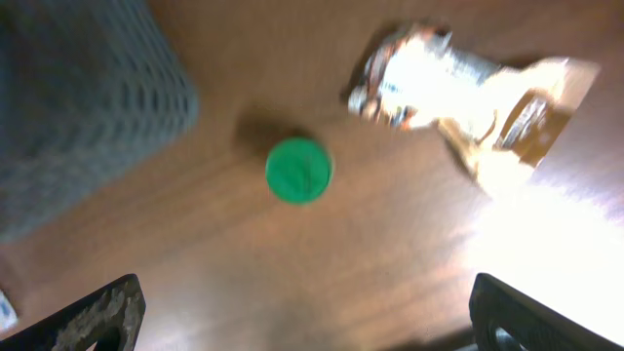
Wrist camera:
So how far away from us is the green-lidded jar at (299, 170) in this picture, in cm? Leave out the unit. 31.3
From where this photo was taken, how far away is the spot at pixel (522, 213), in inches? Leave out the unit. 14.5
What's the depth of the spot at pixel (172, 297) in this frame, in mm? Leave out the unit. 456
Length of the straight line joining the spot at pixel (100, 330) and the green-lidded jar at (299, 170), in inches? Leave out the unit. 9.6
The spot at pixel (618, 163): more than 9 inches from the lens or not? yes
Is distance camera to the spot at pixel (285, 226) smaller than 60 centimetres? yes
